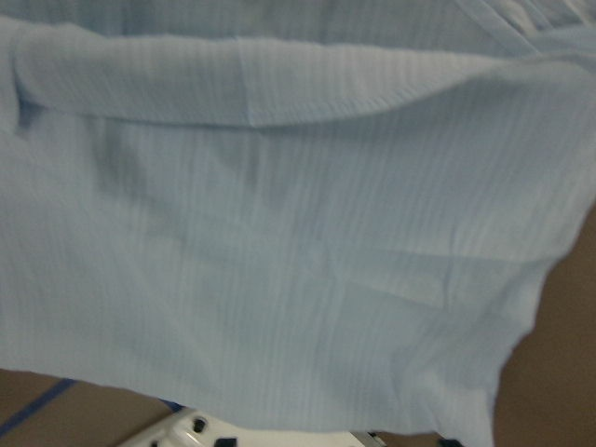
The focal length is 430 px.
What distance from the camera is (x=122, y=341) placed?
1.004 feet

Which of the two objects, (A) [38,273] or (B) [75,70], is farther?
(A) [38,273]

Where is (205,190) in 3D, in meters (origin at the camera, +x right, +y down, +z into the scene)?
(-0.057, -0.019, 0.260)

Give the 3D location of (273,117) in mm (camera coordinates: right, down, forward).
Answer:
(-15, -58, 241)

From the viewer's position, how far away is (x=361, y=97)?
0.228 metres

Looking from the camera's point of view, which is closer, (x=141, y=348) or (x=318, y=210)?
(x=318, y=210)

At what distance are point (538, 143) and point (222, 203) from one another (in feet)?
0.607

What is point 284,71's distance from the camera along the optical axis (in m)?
0.231

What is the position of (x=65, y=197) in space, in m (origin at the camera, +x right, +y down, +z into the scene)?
(-0.147, -0.015, 0.270)

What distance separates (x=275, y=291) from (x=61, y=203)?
146 mm

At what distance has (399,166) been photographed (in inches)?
9.76

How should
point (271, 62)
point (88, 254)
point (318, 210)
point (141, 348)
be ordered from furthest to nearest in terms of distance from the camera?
1. point (141, 348)
2. point (88, 254)
3. point (318, 210)
4. point (271, 62)

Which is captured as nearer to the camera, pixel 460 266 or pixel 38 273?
pixel 460 266

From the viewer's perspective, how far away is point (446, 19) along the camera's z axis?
0.703ft

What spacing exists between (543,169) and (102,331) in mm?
305

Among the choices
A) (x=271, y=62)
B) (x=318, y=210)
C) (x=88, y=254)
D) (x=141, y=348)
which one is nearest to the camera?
(x=271, y=62)

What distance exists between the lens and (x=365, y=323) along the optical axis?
28.5cm

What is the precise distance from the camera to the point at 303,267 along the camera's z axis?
275 mm

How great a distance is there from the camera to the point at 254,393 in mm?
309

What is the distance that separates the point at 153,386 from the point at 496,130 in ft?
0.945

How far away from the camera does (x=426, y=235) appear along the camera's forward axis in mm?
259

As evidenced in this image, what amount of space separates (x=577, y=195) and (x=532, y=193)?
25mm

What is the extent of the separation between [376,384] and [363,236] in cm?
11.6
